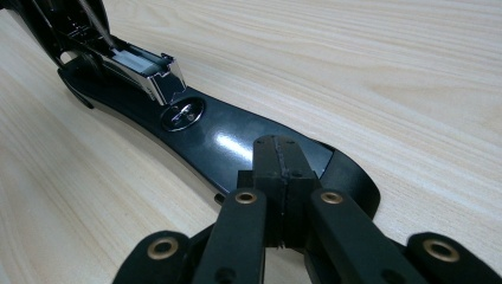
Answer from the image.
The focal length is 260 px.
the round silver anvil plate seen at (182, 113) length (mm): 26
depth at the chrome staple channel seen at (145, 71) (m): 0.129
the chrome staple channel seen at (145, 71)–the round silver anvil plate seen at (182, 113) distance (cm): 2.9
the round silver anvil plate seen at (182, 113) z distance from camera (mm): 145
